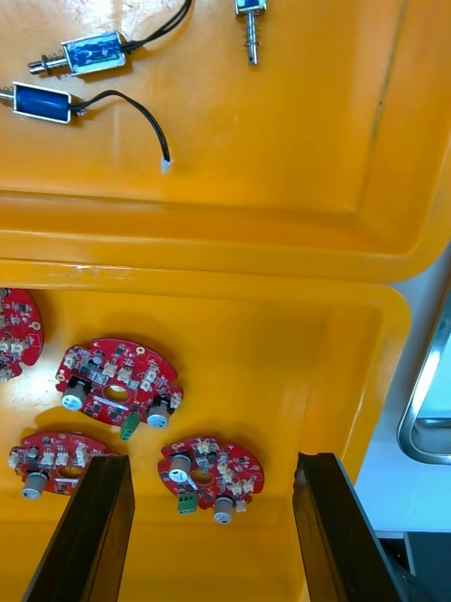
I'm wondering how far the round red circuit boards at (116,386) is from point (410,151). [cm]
24.0 centimetres.
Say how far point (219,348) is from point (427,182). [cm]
16.9 centimetres.
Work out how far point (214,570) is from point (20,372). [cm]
24.2 centimetres.
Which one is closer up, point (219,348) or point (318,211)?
Point (318,211).
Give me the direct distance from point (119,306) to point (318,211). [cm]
14.9 centimetres.
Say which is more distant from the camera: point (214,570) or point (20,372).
Point (214,570).
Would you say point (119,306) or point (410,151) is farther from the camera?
Point (119,306).
